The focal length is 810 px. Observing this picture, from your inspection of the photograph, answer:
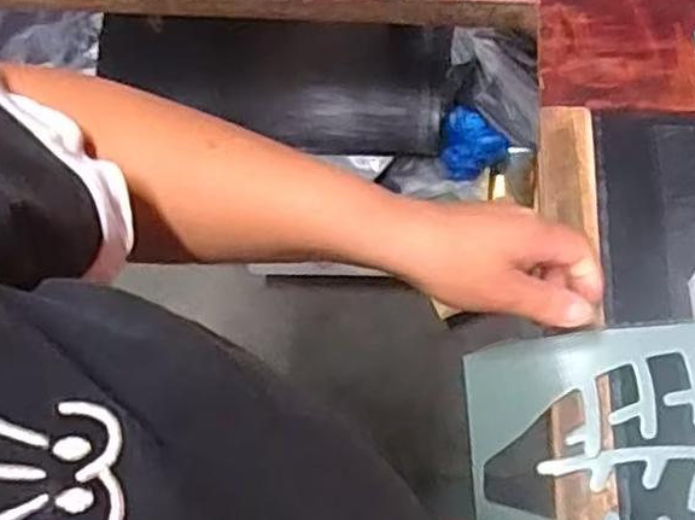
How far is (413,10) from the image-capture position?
84.8 cm

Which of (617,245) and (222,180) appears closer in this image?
(222,180)

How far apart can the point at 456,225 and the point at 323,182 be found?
0.220ft

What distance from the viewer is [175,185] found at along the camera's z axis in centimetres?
36.9

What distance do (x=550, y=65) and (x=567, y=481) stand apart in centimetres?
29.1

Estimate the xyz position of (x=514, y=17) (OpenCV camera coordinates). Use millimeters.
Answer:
(177, -259, 833)

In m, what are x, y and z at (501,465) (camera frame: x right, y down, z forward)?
(0.085, 0.112, 0.444)

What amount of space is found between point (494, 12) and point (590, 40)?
0.953 ft

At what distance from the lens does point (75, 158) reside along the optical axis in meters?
0.338

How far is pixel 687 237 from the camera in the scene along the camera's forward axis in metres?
0.488

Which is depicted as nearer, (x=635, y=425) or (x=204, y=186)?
(x=204, y=186)

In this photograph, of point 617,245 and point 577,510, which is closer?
point 577,510

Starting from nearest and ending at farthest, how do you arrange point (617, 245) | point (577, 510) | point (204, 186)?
point (204, 186), point (577, 510), point (617, 245)

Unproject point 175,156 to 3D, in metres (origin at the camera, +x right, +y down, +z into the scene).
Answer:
(-0.075, -0.047, 0.370)

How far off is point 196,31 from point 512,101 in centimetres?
53.1

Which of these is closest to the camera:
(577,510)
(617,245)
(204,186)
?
(204,186)

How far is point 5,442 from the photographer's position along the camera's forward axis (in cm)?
16.6

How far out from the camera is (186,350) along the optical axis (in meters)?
0.225

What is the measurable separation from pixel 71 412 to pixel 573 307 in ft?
0.940

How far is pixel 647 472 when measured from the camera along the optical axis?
41.3 centimetres

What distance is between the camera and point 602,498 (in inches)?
16.33

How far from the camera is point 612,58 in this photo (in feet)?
1.808
